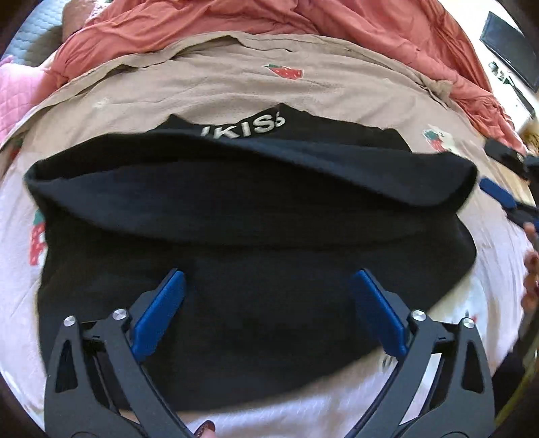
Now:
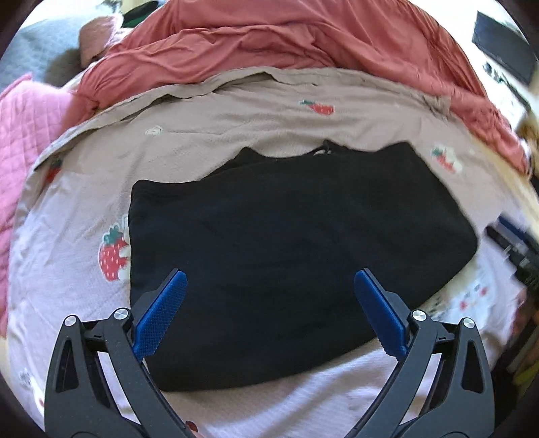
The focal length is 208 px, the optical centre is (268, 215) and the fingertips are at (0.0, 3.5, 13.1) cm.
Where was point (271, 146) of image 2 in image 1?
[210, 112]
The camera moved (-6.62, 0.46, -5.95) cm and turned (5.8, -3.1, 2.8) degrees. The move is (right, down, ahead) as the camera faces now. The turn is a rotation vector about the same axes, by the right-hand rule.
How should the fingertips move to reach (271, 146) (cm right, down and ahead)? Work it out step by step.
In image 1: (210, 112)
Lens distortion: too large to triangulate
Depth: about 28.6 cm
Right of the camera: about 0.3 cm
Down from the camera: about -9.9 cm
From the fingertips = (right, down, depth) - fingertips = (0.3, -9.9, 28.6) - (0.0, 3.5, 13.1) = (0.3, -13.4, 15.5) cm
Would the fingertips close on that exact spot? no
